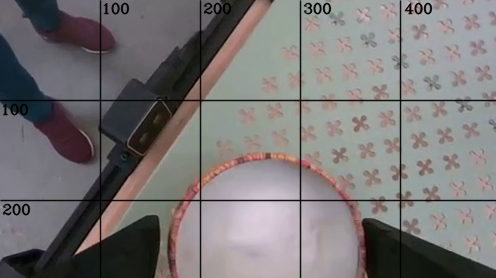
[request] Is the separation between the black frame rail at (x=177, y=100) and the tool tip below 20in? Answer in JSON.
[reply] {"answer": true}
